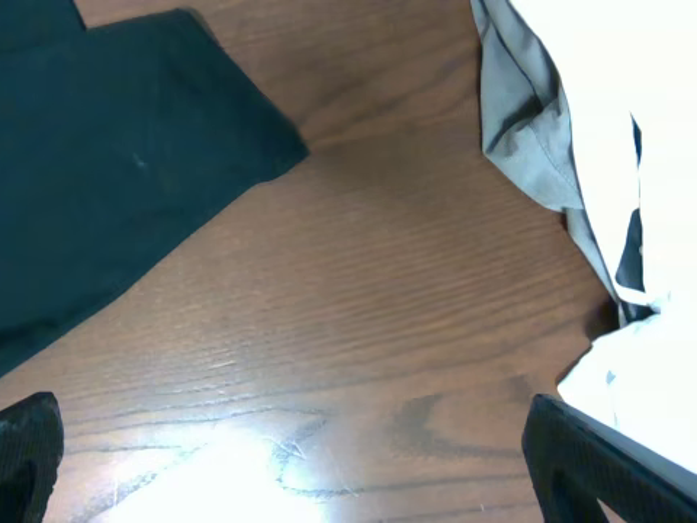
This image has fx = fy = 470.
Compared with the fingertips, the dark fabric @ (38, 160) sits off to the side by 7.0 inches left.
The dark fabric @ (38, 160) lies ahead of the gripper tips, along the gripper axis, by 10.0 inches.
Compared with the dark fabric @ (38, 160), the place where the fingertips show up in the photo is lower.
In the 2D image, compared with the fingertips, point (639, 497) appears lower.
